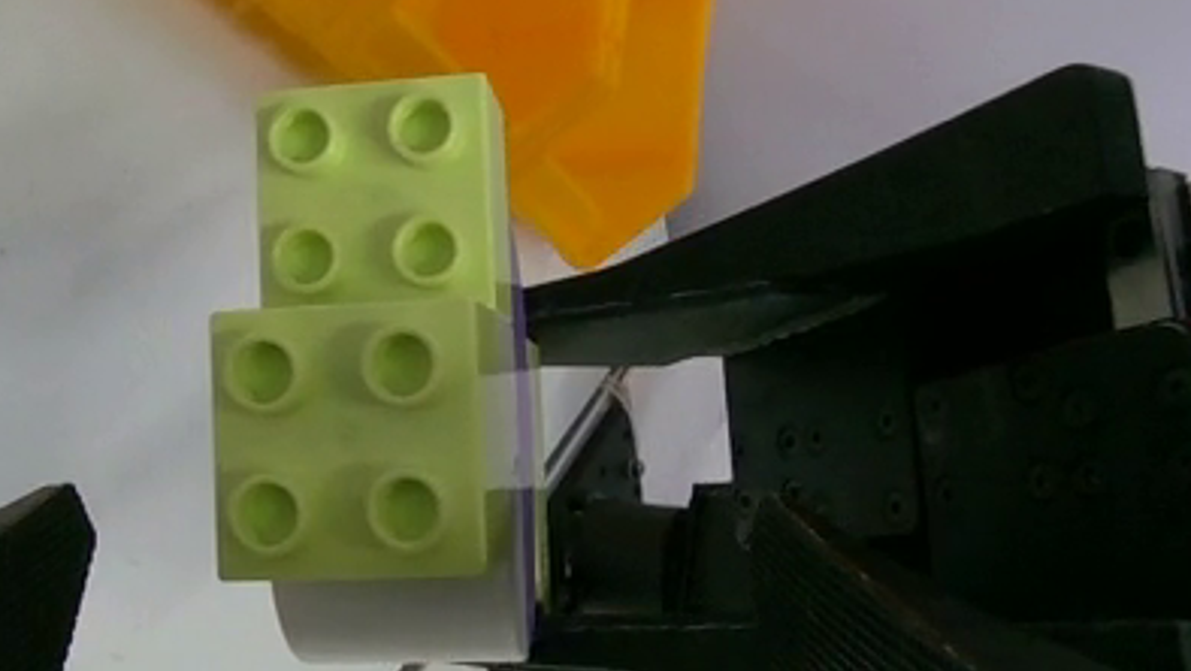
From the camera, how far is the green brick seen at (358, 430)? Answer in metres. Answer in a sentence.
The estimated depth of the green brick seen at (358, 430) from the camera is 0.141m.
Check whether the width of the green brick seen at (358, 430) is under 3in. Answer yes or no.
Yes
